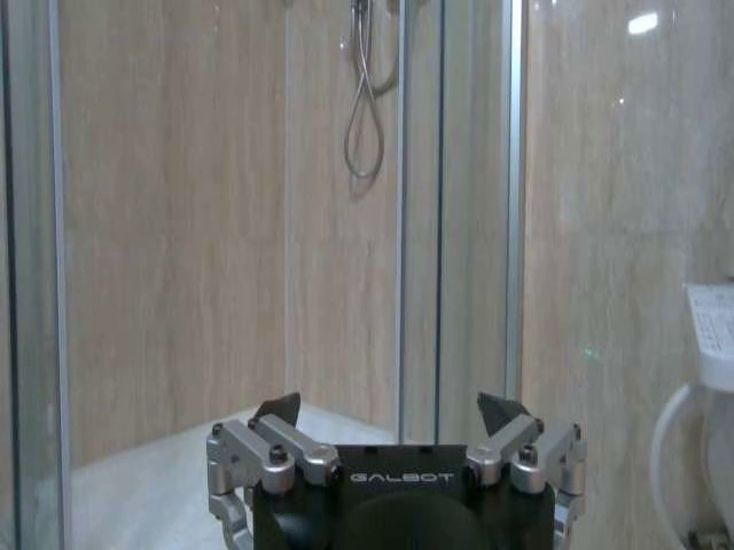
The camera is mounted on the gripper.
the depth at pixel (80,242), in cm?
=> Pixel (80,242) sits about 95.0 cm away.
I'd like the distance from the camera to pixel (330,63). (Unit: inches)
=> It's 52.1 in away.
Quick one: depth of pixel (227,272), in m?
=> Pixel (227,272) sits about 1.269 m away.
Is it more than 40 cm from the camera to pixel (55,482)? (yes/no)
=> Yes
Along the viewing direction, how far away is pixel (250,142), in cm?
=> That's 133.6 cm.
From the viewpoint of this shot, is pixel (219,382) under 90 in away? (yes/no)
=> Yes
